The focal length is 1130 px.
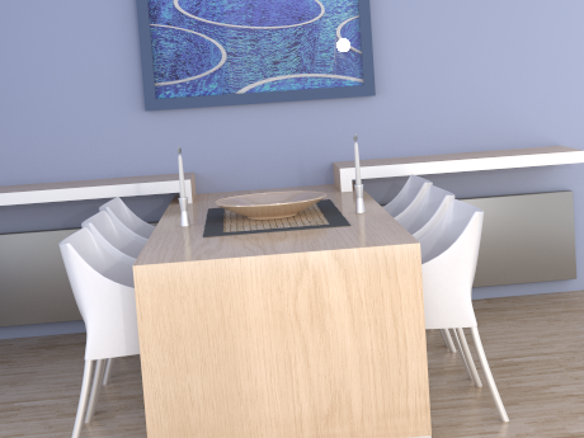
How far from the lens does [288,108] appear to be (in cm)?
620

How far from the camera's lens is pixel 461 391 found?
4.61m

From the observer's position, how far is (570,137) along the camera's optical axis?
6.29 meters

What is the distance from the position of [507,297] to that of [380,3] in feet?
5.93

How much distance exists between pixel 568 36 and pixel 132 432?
11.0 feet

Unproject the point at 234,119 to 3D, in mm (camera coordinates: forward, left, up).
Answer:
(6202, 316, 545)

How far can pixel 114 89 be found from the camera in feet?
20.2

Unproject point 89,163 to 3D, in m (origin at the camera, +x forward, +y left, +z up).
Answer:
(6.20, 1.10, 0.31)

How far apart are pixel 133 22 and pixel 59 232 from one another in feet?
3.96

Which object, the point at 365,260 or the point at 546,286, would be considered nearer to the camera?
the point at 365,260

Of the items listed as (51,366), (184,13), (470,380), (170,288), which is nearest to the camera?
(170,288)

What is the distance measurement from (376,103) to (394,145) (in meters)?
0.25

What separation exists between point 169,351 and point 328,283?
1.96 feet

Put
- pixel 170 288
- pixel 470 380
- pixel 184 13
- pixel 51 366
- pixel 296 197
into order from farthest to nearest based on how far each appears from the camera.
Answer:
pixel 184 13 → pixel 51 366 → pixel 296 197 → pixel 470 380 → pixel 170 288

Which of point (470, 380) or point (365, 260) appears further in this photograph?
point (470, 380)

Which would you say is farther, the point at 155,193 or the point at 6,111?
the point at 6,111

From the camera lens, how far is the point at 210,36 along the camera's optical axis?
6073 millimetres

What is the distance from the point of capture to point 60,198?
5.76 metres

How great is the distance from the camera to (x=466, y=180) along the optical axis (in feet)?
20.7

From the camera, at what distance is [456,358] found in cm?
513

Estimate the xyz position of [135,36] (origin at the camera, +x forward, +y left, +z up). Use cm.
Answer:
(612, 85, 99)

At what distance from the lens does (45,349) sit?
19.6 feet

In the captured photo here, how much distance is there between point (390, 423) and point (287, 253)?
72 centimetres
